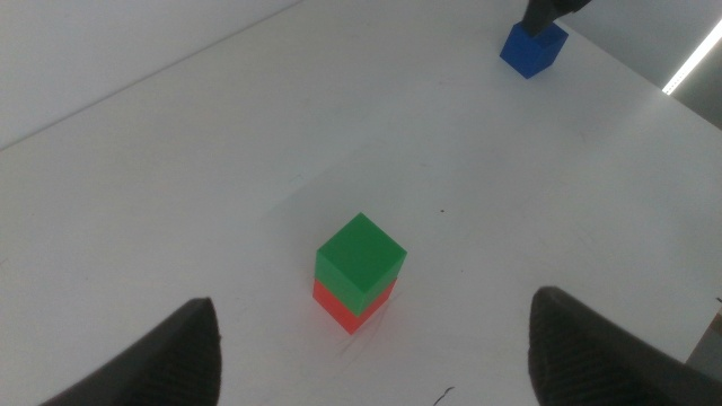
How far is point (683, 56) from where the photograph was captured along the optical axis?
74.3cm

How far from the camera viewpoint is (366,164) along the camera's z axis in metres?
0.572

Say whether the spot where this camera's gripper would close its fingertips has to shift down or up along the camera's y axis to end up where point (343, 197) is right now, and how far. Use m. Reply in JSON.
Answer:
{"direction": "up", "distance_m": 0.037}

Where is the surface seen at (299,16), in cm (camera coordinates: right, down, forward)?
(-9.1, -25.9, 69.8)

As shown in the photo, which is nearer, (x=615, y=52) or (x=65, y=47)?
(x=65, y=47)

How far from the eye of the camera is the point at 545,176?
576 millimetres

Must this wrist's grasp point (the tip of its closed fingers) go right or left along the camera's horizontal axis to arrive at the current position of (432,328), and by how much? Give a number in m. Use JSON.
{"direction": "right", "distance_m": 0.057}

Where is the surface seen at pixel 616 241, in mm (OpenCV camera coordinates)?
(261, 38, 536)

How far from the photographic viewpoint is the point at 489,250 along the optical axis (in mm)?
520

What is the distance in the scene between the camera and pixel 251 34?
2.200 feet

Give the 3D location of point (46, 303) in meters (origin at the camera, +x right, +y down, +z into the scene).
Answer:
(-0.288, 0.089, 0.461)

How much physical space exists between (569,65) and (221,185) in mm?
474

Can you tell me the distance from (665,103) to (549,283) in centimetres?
32.3

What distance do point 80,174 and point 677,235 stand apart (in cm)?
63.4

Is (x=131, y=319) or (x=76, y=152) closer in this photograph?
(x=131, y=319)

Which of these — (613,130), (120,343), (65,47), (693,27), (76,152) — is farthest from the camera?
(693,27)

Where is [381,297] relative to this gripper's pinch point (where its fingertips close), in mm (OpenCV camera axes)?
(9, 50, 318)

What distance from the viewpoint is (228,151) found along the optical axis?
56.9 centimetres

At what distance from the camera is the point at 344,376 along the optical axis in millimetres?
443

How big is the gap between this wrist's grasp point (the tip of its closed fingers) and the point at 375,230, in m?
0.264

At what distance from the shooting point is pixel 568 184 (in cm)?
57.2

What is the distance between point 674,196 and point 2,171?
2.366 ft

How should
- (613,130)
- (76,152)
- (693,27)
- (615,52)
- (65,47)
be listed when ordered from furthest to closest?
(615,52)
(693,27)
(613,130)
(76,152)
(65,47)

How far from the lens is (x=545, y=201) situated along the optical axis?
558 mm

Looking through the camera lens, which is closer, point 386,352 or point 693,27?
point 386,352

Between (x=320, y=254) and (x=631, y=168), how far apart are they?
1.341ft

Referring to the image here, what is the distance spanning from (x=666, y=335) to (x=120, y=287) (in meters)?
0.513
